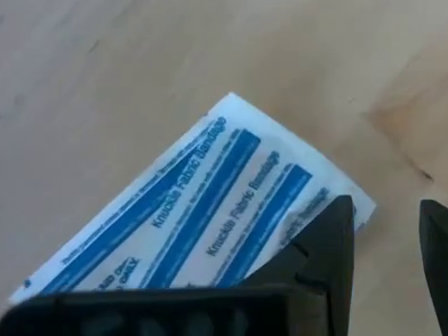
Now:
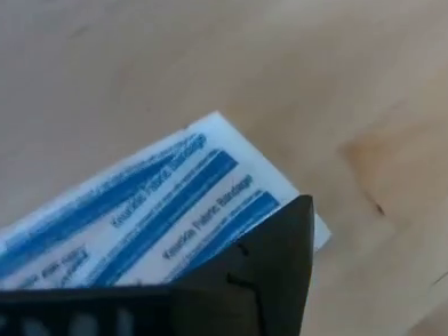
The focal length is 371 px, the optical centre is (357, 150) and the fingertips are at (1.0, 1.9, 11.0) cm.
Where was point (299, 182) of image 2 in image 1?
[332, 153]
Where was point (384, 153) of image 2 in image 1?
[415, 111]
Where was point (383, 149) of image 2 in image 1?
[413, 107]
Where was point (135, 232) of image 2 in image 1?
[177, 231]
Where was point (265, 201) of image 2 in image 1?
[298, 176]
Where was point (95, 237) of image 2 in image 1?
[141, 241]
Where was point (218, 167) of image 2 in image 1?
[244, 147]
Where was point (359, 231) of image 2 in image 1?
[407, 201]
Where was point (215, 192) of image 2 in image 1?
[246, 175]
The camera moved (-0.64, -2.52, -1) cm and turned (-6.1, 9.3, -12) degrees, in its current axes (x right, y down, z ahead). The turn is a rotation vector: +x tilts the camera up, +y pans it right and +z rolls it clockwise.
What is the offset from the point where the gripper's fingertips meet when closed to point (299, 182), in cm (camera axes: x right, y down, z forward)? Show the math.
In image 1: (332, 153)
Lens distortion: small
Corrected for the turn = (332, 153) rotated by (6.1, -9.3, 12) degrees = (274, 101)
Shift in y = 101 - 182 = -81 px
Pixels from centre = 101 - 150 = -49 px
Depth = (focal length · move down - pixels from centre · move ahead) / shift = (371 · (-2.52) - (-49) · (-1)) / (-81) = (-934.92 - 49) / (-81) = -983.92 / (-81) = 12.1 cm
Right of the camera = (x - centre x) · depth / focal length = (299 - 357) · 12.1 / 371 = -1.9 cm
Down from the camera = (y - centre y) · depth / focal length = (182 - 150) · 12.1 / 371 = 1.0 cm
Offset = (right, down, depth) - fingertips = (-1.9, 1.0, 12.1) - (1.0, 1.9, 11.0) = (-2.9, -0.9, 1.1) cm
Is that point where the fingertips would close? maybe
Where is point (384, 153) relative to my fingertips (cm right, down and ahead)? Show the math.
In image 1: (415, 111)
Lens distortion: small
Corrected for the turn = (415, 111) rotated by (6.1, -9.3, 12) degrees = (366, 78)
Shift in y = 78 - 153 = -75 px
Pixels from centre = 78 - 150 = -72 px
Depth = (focal length · move down - pixels from centre · move ahead) / shift = (371 · (-2.52) - (-72) · (-1)) / (-75) = (-934.92 - 72) / (-75) = -1006.92 / (-75) = 13.4 cm
Right of the camera = (x - centre x) · depth / focal length = (384 - 357) · 13.4 / 371 = 1.0 cm
Down from the camera = (y - centre y) · depth / focal length = (153 - 150) · 13.4 / 371 = 0.1 cm
Offset = (right, down, depth) - fingertips = (1.0, 0.1, 13.4) - (1.0, 1.9, 11.0) = (0.0, -1.8, 2.4) cm
Is that point where the fingertips would close? no
